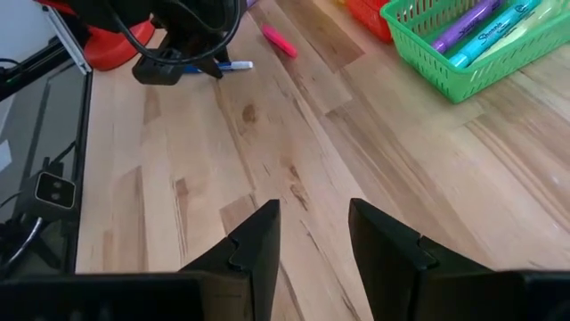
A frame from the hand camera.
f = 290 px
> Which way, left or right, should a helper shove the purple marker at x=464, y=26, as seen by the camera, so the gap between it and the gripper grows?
right
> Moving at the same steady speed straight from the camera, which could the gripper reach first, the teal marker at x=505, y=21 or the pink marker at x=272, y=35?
the teal marker
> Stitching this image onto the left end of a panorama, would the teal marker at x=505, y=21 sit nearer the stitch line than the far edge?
yes
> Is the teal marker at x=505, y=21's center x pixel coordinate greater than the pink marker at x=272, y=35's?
yes
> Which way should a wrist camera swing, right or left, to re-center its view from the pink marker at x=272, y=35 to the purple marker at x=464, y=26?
right
